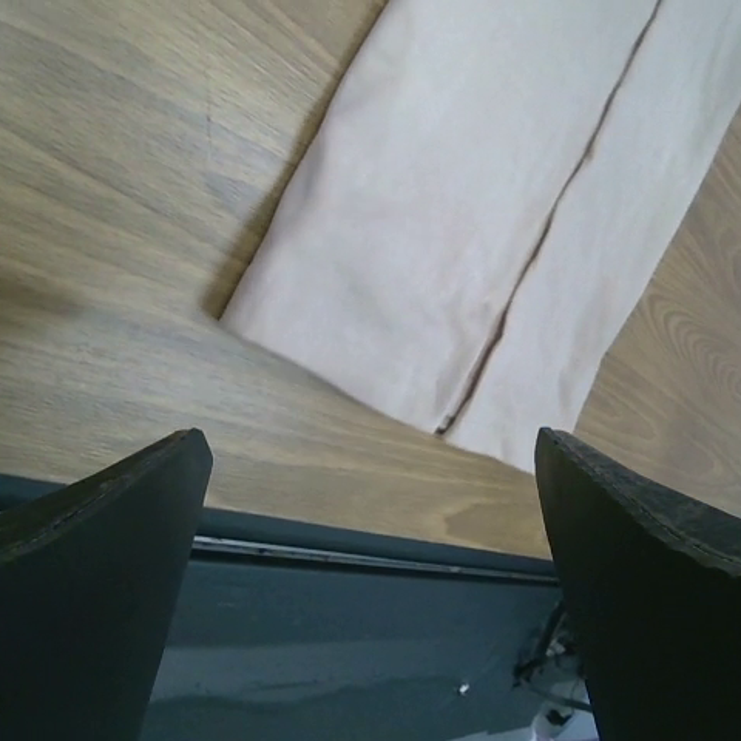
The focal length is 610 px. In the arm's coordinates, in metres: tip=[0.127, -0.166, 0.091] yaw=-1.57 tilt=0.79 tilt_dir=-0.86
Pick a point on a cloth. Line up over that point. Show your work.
Cloth: at (491, 189)
Going straight down, the gripper lands at: (227, 347)
Offset right in the image: about 0.125 m
Offset up in the image: about 0.046 m
Image right, in the arm's axes = (cos(yaw), sin(yaw)) = (cos(-1.57), sin(-1.57)) = (0.001, -1.000)
Image up, in the arm's axes = (-sin(yaw), cos(yaw)) = (1.000, 0.001)
Move = offset right * image right + offset up * image up = 0.125 * (0.001, -1.000) + 0.046 * (1.000, 0.001) = (0.046, -0.125) m
Target = tip + move = (0.127, -0.166) + (0.046, -0.125) = (0.173, -0.291) m
Distance to move = sqrt(0.046^2 + (-0.125)^2) = 0.133 m
Already lined up (within 0.02 m)? 0.133 >= 0.02, so no
